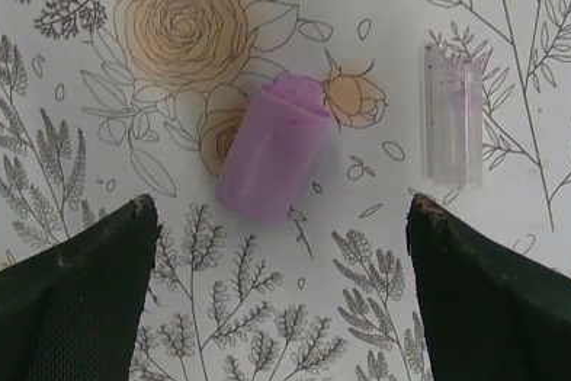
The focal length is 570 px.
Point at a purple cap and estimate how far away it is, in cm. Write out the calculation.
Position in the image: (286, 127)
Endpoints: (241, 214), (309, 77)
Apparent size = sqrt((309 - 241)^2 + (214 - 77)^2) = 153 px
True size: about 4.6 cm
Distance = focal length * true size / apparent size = 570 * 4.6 / 153 = 17.1 cm
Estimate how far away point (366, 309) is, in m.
0.199
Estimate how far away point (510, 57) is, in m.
0.171
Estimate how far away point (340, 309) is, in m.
0.200
